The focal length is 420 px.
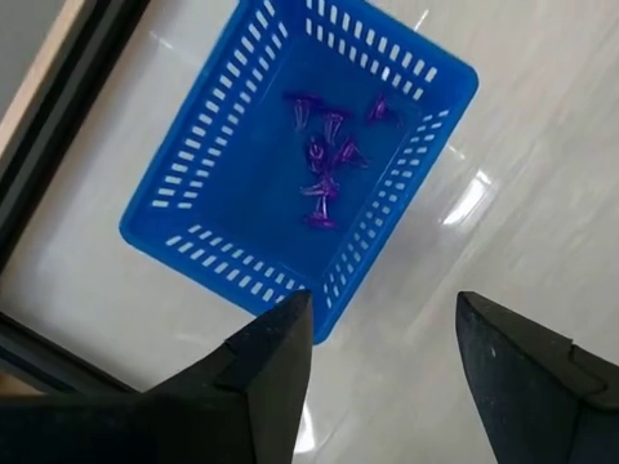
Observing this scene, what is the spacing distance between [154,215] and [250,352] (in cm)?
16.2

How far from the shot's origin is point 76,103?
253mm

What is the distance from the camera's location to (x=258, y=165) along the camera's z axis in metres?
0.249

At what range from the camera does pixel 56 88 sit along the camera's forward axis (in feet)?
0.814

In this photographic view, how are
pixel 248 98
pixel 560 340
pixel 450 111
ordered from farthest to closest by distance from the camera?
1. pixel 248 98
2. pixel 450 111
3. pixel 560 340

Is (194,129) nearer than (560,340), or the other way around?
(560,340)

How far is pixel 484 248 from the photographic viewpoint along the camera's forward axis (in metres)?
0.247

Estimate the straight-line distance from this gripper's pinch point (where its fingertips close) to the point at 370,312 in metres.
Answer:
0.154

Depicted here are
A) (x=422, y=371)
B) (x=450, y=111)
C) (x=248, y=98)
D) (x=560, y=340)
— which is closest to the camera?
(x=560, y=340)

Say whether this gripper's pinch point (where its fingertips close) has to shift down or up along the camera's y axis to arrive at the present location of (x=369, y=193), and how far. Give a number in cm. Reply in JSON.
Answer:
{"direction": "up", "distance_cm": 4.2}

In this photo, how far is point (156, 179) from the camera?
20.3cm

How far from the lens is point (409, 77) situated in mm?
215

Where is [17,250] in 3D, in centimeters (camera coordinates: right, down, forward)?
(-18.1, 1.2, 27.5)

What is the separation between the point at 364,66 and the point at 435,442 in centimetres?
23.7

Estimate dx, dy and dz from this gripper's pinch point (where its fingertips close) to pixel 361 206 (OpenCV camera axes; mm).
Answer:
(11, -35, 138)

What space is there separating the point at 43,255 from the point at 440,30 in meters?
0.278

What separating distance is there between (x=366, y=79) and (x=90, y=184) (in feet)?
0.584

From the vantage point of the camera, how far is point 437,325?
25.5cm

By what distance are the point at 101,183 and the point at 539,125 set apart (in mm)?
267

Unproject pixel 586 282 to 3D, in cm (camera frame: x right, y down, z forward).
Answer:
(17.2, 3.2, 24.3)

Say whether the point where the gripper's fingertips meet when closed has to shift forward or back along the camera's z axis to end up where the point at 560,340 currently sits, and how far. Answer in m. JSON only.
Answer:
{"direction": "back", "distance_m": 0.036}

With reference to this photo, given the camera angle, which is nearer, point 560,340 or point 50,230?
point 560,340

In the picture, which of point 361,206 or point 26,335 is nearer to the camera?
point 361,206

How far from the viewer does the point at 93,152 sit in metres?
0.264

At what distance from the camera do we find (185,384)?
0.203ft

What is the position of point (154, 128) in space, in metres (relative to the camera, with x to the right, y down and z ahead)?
(-0.092, -0.062, 0.260)
